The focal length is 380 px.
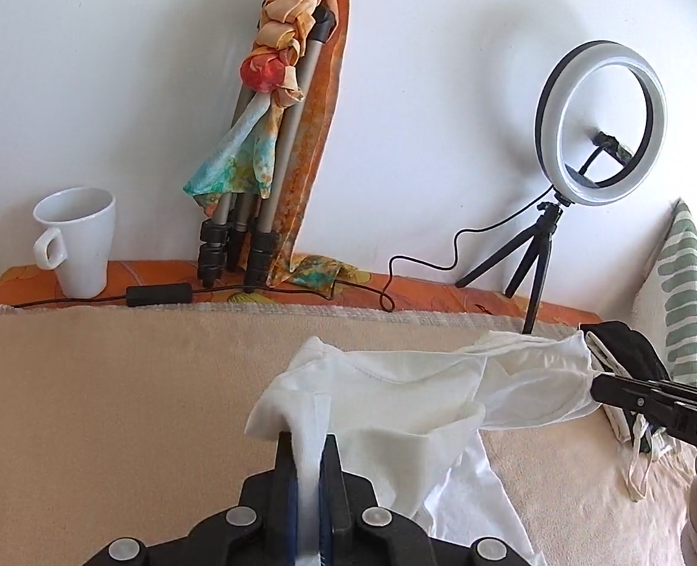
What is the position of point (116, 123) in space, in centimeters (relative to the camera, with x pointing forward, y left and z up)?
(28.9, 21.5, 16.7)

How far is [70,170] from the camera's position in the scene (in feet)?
0.96

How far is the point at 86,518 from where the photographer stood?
149mm

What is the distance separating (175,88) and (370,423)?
1.098 ft

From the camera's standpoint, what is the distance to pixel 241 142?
28.7cm

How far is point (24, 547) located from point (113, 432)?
0.354ft

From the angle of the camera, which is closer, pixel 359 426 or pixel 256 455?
pixel 359 426

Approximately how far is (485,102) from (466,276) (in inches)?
10.87

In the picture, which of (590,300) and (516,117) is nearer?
(516,117)

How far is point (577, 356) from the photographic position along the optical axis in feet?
0.75

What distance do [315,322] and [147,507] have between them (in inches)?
9.46

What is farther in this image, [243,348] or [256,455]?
[243,348]

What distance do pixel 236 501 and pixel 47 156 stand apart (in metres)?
0.37

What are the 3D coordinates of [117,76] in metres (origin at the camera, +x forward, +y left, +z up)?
(0.262, 0.202, 0.206)

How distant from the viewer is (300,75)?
284mm

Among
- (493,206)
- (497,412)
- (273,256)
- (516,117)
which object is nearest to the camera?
(497,412)

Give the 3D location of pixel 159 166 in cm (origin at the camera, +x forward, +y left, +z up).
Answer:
(33.3, 18.6, 12.6)

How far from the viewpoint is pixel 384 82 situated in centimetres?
36.1

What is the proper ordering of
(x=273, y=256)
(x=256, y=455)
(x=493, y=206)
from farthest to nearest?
(x=493, y=206), (x=273, y=256), (x=256, y=455)

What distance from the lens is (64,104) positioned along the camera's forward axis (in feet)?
0.83

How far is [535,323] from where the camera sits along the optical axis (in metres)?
0.57

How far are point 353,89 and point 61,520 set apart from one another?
44.4 cm

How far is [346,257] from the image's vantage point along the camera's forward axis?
48.8 cm
